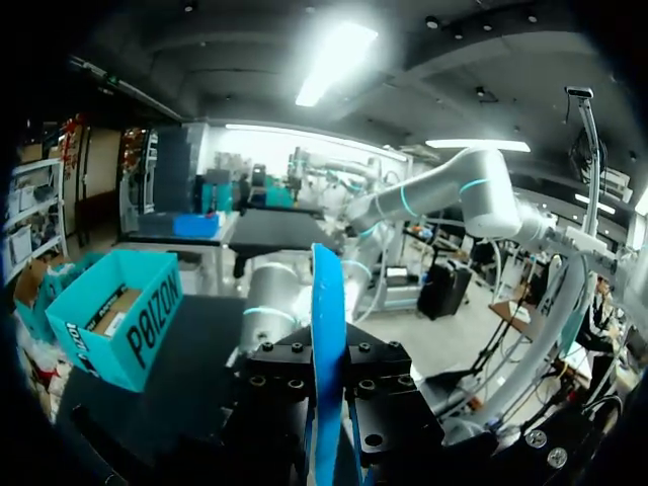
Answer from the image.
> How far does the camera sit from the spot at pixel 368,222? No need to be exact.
65 cm
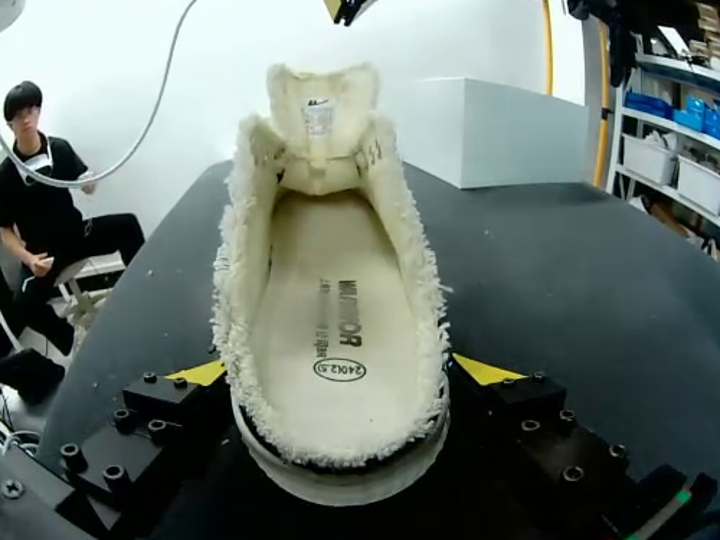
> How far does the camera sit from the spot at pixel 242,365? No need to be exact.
8 cm
